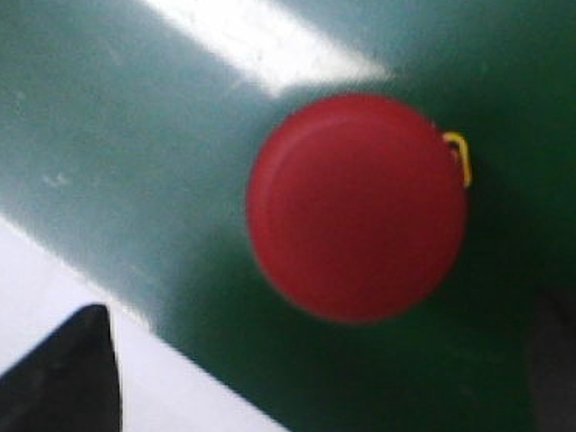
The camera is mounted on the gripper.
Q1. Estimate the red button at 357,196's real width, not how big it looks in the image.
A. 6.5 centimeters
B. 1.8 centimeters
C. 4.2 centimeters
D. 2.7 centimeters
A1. C

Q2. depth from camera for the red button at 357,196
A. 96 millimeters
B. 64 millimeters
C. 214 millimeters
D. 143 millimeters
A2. D

